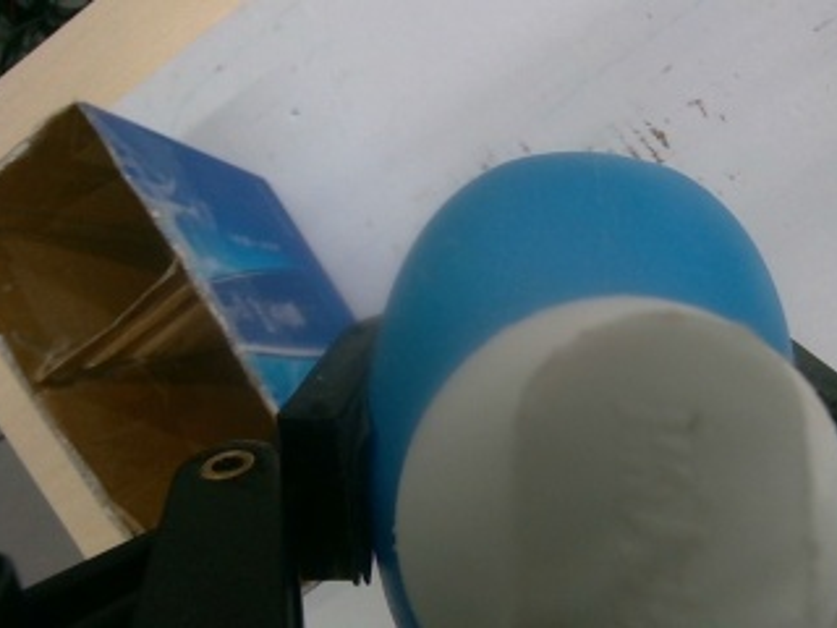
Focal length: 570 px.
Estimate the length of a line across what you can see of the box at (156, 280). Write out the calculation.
Physical size ≈ 18.4 cm
Opposite edges: (24, 380), (271, 195)
Size in pixels = √((271 - 24)² + (380 - 195)²) = 309 px
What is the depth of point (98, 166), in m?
0.308
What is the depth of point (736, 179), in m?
0.394
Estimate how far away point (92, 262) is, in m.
0.353
